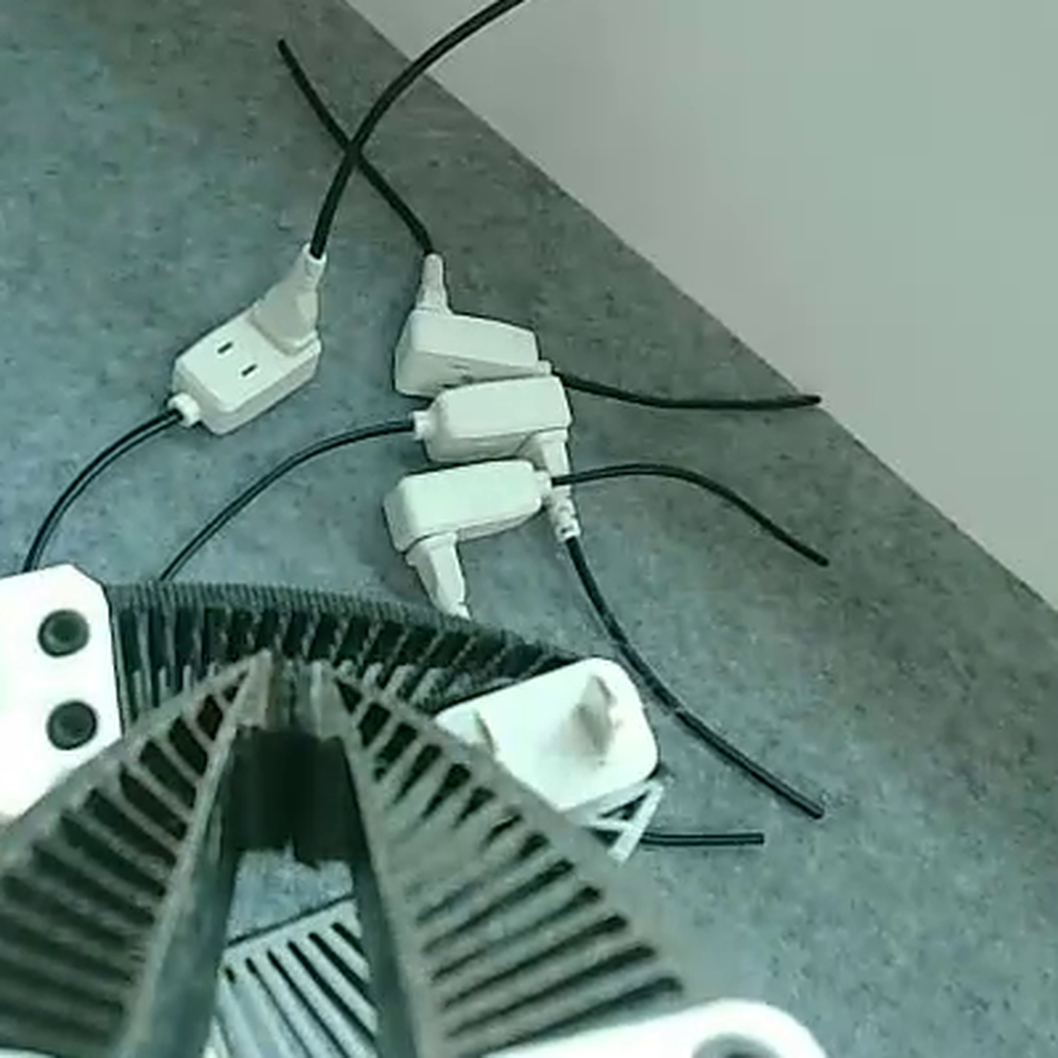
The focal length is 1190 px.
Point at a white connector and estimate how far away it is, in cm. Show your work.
Position in the image: (261, 353)
Edges: (185, 418), (318, 304)
Size in pixels = √((318 − 185)² + (418 − 304)²) = 175 px
Physical size ≈ 6.0 cm
Depth = focal length × physical size / size in pixels = 1190 × 6.0 / 175 = 40.8 cm
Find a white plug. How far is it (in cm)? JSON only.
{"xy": [449, 348], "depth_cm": 42.9}
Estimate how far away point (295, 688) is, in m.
0.119
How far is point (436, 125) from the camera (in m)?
0.523
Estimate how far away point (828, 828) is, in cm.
40.6
